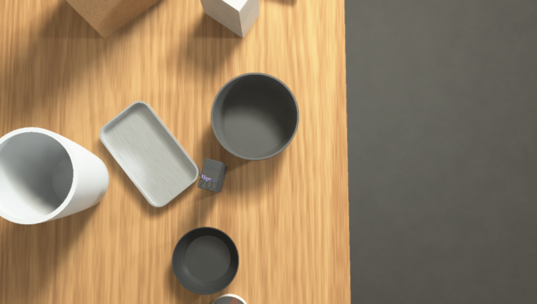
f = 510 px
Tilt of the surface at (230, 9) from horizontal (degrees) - 89 degrees
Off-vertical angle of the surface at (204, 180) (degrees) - 90 degrees
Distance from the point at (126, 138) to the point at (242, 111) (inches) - 6.0 inches
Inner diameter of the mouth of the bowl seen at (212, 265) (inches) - 3.1 inches
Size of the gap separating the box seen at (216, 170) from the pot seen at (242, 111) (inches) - 0.6 inches
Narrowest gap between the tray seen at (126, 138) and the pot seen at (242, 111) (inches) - 1.7 inches
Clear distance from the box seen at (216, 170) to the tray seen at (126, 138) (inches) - 0.4 inches
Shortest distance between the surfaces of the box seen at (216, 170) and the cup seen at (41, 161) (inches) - 4.5 inches
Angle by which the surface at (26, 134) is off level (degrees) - 86 degrees
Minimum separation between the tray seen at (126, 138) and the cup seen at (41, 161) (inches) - 0.6 inches
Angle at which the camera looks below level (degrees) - 85 degrees
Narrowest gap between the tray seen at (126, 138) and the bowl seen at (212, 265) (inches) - 1.8 inches
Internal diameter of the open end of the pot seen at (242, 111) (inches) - 3.9 inches
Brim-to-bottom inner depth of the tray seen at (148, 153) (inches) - 0.6 inches
